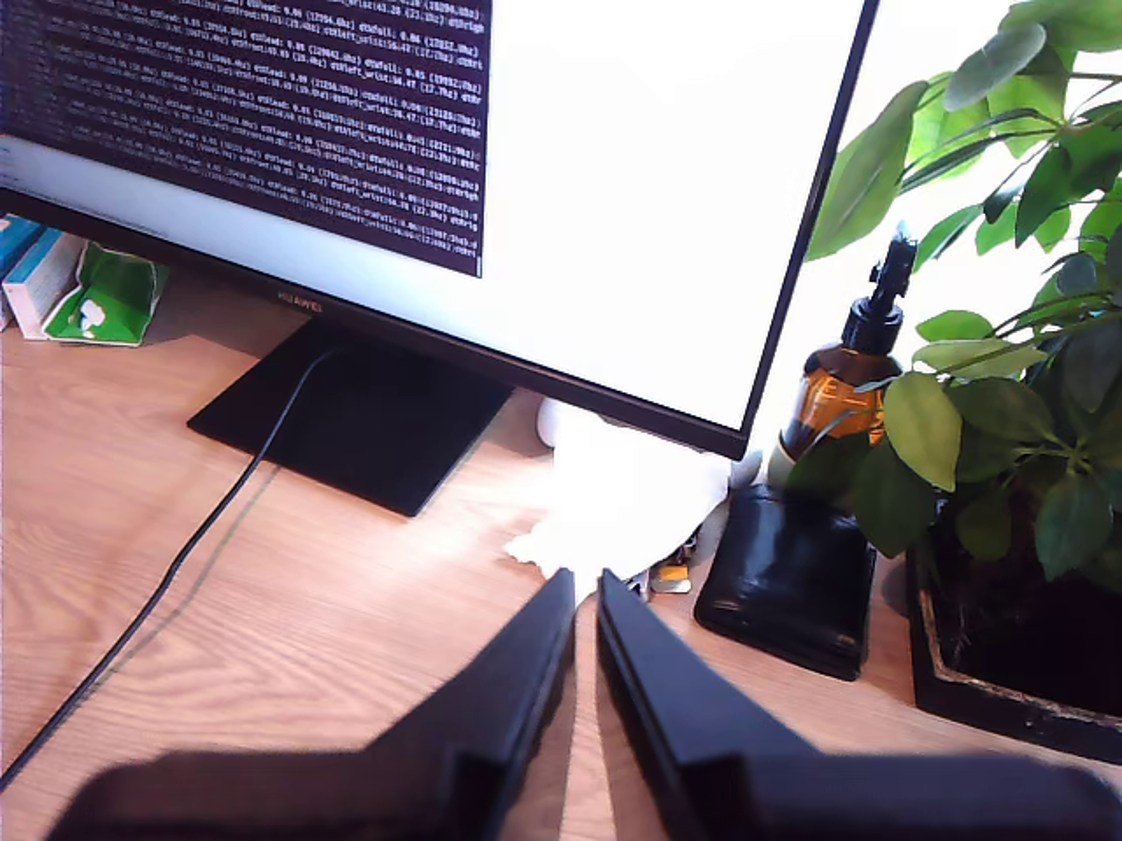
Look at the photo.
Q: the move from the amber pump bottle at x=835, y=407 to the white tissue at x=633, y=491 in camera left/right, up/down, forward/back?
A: left by 0.117 m, down by 0.051 m and forward by 0.009 m
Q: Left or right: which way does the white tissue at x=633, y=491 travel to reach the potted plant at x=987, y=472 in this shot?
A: right
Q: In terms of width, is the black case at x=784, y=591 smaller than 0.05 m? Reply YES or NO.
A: NO
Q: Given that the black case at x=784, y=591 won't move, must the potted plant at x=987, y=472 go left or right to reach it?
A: left
